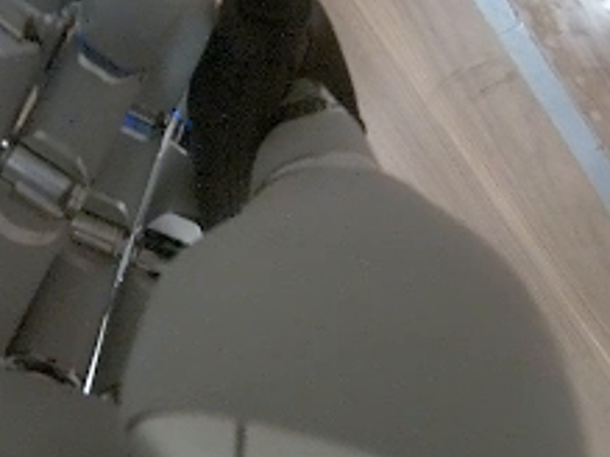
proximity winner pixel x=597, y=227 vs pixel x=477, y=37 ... Pixel x=477, y=37.
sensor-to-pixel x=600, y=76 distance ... 32.4 cm.
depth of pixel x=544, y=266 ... 51.6 cm.
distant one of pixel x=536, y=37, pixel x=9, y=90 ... Pixel x=536, y=37.
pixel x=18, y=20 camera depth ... 9.1 cm.
